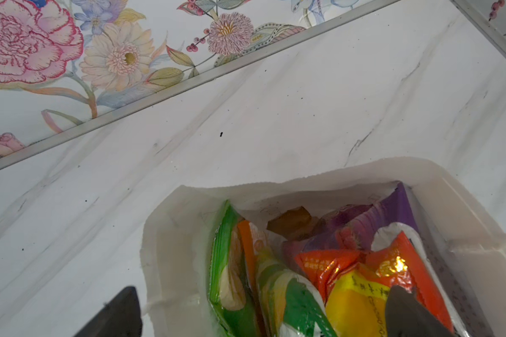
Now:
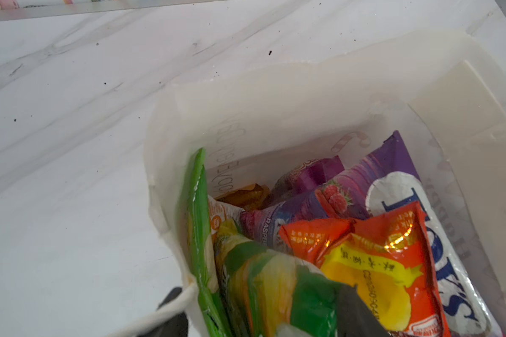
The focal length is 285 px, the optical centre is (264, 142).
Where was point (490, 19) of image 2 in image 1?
[452, 29]
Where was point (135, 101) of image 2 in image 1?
[110, 211]
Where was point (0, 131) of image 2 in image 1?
[13, 261]
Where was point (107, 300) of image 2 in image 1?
out of view
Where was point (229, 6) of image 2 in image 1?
[183, 98]
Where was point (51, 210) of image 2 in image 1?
[52, 324]
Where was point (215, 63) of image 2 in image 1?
[174, 157]
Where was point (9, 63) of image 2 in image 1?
[17, 200]
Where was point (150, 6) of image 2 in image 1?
[118, 118]
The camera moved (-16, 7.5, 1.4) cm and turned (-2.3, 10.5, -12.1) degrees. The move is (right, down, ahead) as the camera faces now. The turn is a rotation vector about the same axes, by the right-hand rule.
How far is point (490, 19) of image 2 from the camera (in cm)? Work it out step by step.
Match in image 1: (452, 29)
Lens distortion: small, but non-square pixels can throw off triangulation
Depth ≈ 54.1 cm
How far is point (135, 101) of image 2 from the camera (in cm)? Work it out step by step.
Match in image 1: (110, 211)
Lens distortion: small
Without the rotation = (110, 211) rotated by (2.3, -10.5, 12.1) degrees = (24, 164)
Shift in x = 24 − 135 = -111 px
Pixels from centre = 24 − 264 = -240 px
Depth = (focal length × move right − pixels from centre × move ahead) / shift = (285 × (-16) − (-240) × 1.4) / (-111) = (-4560 − (-336)) / (-111) = -4224 / (-111) = 38.1 cm
